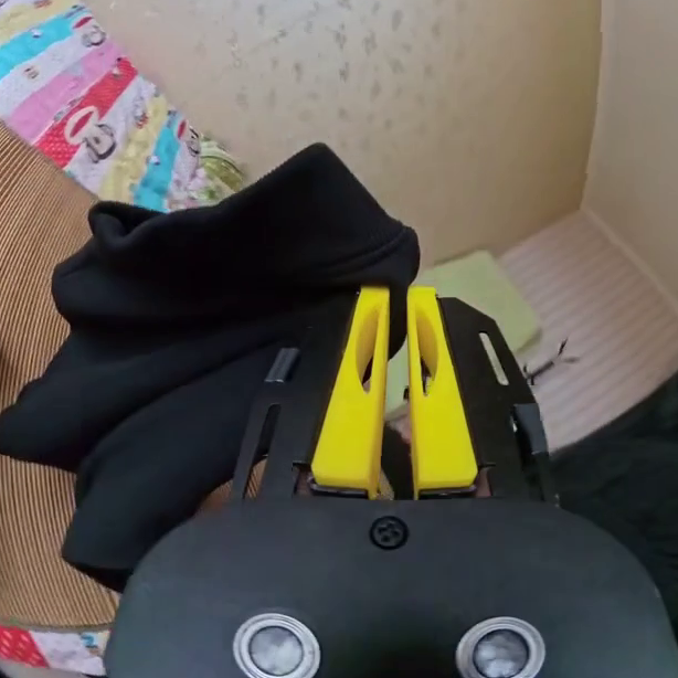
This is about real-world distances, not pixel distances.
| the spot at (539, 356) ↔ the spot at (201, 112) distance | 296.1 cm |
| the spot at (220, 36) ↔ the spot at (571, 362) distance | 322.2 cm |
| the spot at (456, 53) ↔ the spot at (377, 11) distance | 51.9 cm |
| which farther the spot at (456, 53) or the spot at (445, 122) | the spot at (445, 122) |
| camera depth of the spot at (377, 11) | 92.1 cm |
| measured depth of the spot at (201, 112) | 117.0 cm |
